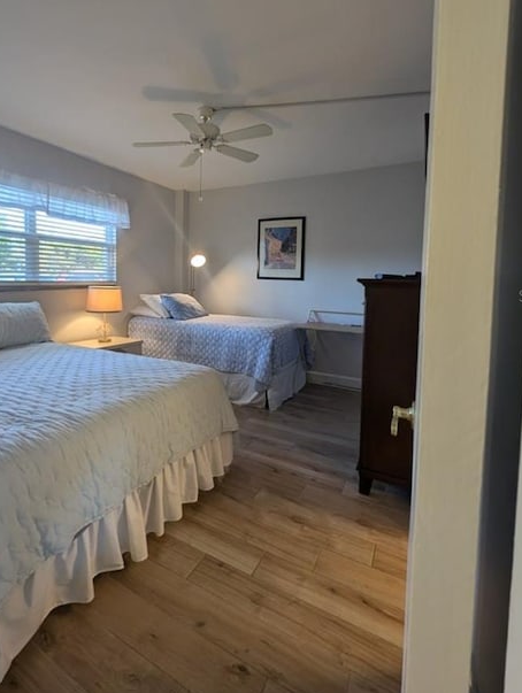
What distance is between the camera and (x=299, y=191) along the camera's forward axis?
4.29m

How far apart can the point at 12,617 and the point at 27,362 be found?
135 centimetres

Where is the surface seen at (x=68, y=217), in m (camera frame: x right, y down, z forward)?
(-1.86, -1.25, 3.34)

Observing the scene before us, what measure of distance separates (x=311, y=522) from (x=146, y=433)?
942 millimetres

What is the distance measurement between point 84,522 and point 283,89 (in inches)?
99.7

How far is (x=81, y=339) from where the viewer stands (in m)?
3.71

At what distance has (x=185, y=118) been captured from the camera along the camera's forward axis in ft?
6.92

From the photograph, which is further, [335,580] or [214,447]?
[214,447]

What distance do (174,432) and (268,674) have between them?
2.94 feet

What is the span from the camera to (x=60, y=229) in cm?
332

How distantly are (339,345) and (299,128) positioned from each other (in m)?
2.32

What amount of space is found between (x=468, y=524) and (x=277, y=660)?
1.26 m

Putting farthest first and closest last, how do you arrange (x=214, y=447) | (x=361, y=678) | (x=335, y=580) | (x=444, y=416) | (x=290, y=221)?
(x=290, y=221) → (x=214, y=447) → (x=335, y=580) → (x=361, y=678) → (x=444, y=416)

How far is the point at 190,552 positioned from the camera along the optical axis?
5.81ft

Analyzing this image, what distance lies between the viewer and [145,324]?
404cm

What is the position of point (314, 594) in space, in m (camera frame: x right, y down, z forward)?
(0.19, 0.92, 1.62)

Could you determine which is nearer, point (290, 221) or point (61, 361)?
point (61, 361)

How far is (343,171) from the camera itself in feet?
13.3

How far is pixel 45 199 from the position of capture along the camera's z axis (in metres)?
3.08

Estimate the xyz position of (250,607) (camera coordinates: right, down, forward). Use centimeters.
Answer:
(-5, 93, 154)

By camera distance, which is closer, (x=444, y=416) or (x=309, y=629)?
(x=444, y=416)

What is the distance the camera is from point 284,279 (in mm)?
4565

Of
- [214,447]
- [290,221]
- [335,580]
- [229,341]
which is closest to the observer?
[335,580]
